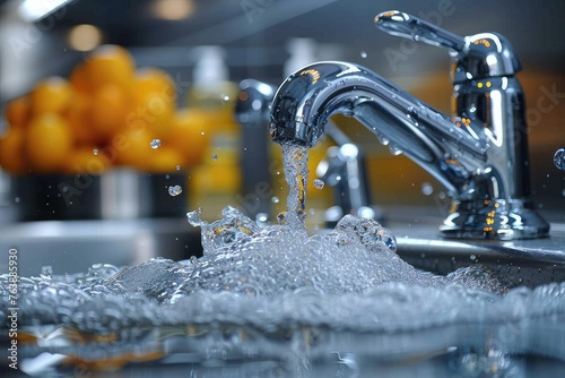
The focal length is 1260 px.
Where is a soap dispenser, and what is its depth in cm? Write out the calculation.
Position in the image: (223, 137)
Opposite edges: (214, 46), (216, 216)
Span in pixels = √((216 − 214)² + (216 − 46)²) = 170 px
Physical span ≈ 16.9 cm
Distance = focal length × physical span / span in pixels = 1260 × 16.9 / 170 = 125.3 cm
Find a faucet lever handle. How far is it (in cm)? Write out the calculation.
Position in the image: (418, 29)
Opposite edges: (375, 17), (464, 45)
Span in pixels = √((464 − 375)² + (45 − 17)²) = 93 px
Physical span ≈ 5.3 cm
Distance = focal length × physical span / span in pixels = 1260 × 5.3 / 93 = 71.8 cm
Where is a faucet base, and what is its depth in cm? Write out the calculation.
Position in the image: (494, 221)
Opposite edges: (443, 221), (548, 223)
Span in pixels = √((548 − 443)² + (223 − 221)²) = 105 px
Physical span ≈ 6.3 cm
Distance = focal length × physical span / span in pixels = 1260 × 6.3 / 105 = 75.6 cm
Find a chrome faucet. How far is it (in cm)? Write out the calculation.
Position in the image: (428, 131)
Opposite edges: (309, 66), (548, 224)
Span in pixels = √((548 − 309)² + (224 − 66)²) = 287 px
Physical span ≈ 17.0 cm
Distance = focal length × physical span / span in pixels = 1260 × 17.0 / 287 = 74.6 cm
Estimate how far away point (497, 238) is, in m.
0.741
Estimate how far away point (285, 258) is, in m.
0.588
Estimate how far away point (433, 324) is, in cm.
49.9
